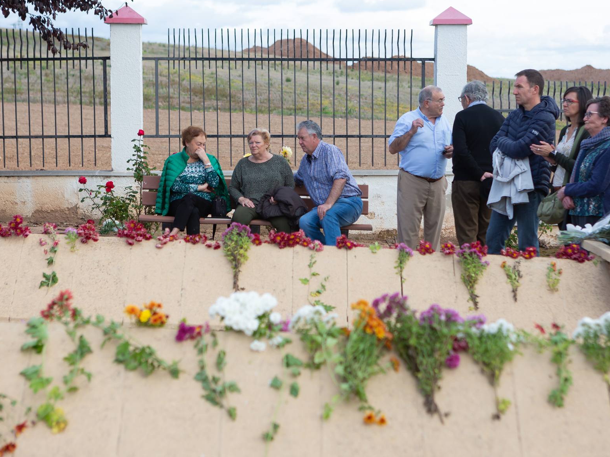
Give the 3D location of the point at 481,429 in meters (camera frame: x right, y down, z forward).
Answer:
(0.63, 0.72, 2.66)

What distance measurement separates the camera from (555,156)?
17.1 feet

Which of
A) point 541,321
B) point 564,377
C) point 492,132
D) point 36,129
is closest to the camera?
point 564,377

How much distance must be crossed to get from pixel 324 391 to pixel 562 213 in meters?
3.07

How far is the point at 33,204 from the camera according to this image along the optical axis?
9218mm

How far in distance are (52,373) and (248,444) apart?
0.81 meters

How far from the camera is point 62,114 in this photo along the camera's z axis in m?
21.6

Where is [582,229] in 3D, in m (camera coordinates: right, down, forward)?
(1.88, 0.01, 5.03)

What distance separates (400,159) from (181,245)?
6.91 feet

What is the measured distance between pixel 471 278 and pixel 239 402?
249 centimetres

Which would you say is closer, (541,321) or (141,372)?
(141,372)

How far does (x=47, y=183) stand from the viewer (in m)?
9.15

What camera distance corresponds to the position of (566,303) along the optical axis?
468cm

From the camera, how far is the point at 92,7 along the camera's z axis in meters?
8.50

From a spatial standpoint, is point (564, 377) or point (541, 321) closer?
point (564, 377)

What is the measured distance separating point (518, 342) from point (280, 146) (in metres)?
15.0

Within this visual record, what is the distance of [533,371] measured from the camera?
9.31 feet

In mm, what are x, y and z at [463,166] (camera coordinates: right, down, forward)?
(1277, -501, 6011)

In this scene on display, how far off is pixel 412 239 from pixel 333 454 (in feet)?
12.1

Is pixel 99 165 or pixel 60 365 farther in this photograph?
pixel 99 165

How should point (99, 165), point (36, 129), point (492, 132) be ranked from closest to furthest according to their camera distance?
point (492, 132) → point (99, 165) → point (36, 129)

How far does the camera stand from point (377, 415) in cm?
268

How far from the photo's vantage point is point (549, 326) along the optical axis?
452cm
